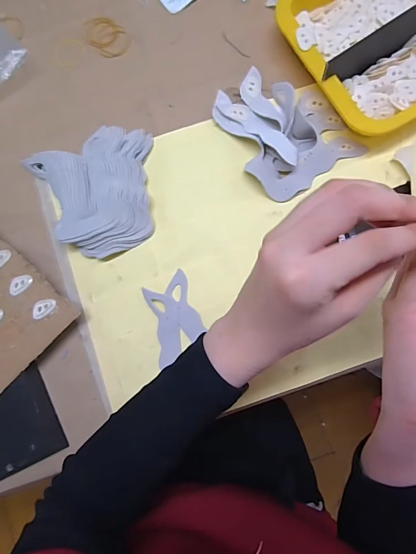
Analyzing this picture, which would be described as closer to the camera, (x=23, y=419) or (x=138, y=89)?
(x=23, y=419)

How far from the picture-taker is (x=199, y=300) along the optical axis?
384mm

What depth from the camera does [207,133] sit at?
40.5 cm

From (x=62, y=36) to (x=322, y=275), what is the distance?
452 mm

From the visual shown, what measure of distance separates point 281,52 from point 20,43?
0.309m

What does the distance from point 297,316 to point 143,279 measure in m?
0.230

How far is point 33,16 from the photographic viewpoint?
0.430 m

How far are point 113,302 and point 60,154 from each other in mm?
179

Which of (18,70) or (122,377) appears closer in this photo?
(122,377)

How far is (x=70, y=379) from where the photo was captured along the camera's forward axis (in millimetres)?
373

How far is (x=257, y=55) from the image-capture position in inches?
16.29

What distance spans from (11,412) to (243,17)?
513 mm

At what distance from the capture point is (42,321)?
14.11 inches

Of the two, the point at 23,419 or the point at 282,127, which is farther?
the point at 282,127

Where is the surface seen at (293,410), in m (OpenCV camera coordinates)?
(0.256, 0.403, 1.050)

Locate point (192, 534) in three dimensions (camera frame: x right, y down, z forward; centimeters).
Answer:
(-1.3, 22.7, 30.8)

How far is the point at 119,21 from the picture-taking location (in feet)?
1.401

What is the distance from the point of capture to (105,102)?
16.29 inches

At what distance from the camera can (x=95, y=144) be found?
0.398m

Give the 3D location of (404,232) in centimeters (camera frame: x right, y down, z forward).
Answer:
(9.8, -2.2, 17.4)

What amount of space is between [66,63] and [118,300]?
0.970 feet
